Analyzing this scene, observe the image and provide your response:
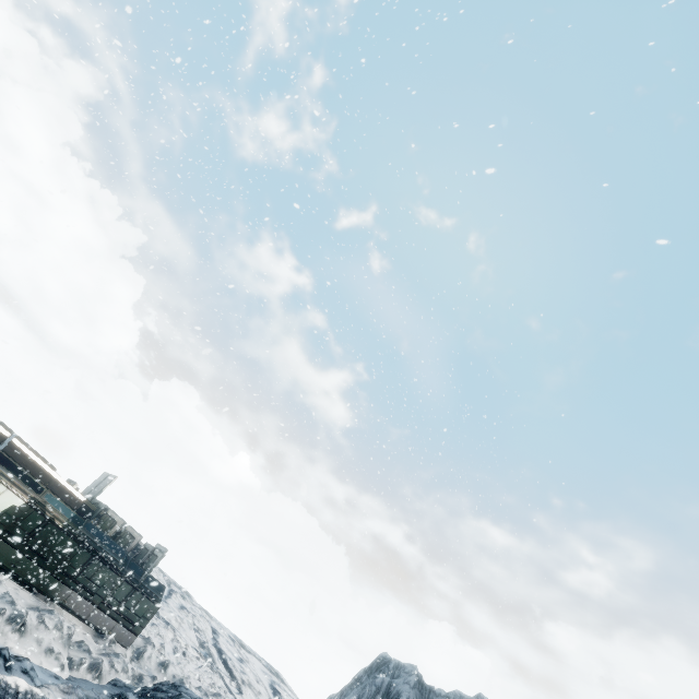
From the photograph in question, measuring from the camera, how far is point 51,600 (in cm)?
1992

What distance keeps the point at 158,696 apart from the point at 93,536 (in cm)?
939

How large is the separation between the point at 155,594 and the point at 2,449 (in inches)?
535

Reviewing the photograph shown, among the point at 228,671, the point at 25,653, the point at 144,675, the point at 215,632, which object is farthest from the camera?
the point at 215,632

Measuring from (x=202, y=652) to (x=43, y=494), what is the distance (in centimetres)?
2698

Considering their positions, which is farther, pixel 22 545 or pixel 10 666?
pixel 22 545

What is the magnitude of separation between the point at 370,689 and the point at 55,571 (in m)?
25.3

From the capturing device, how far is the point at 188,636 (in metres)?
36.2

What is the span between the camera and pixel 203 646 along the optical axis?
37.2 m

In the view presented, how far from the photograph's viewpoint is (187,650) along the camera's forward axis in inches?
1277

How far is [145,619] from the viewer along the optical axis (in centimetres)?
2308

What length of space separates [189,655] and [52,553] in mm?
19719

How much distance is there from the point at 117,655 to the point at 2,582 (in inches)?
291

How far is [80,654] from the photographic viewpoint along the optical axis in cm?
1778

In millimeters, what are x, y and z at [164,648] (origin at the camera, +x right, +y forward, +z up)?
(-15129, 28562, -24412)

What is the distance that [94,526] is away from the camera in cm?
2195

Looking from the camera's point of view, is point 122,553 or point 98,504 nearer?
point 122,553

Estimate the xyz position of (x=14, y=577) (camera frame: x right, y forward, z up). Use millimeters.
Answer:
(-18169, 18969, -12359)

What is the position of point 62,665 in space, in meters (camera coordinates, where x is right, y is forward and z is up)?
(-13.34, 16.27, -14.72)

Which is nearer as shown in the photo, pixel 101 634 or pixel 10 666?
pixel 10 666

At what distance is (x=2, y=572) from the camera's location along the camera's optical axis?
61.2ft

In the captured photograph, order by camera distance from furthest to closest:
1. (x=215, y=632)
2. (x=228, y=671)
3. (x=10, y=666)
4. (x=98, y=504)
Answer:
(x=215, y=632), (x=228, y=671), (x=98, y=504), (x=10, y=666)

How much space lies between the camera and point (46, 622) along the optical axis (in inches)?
672
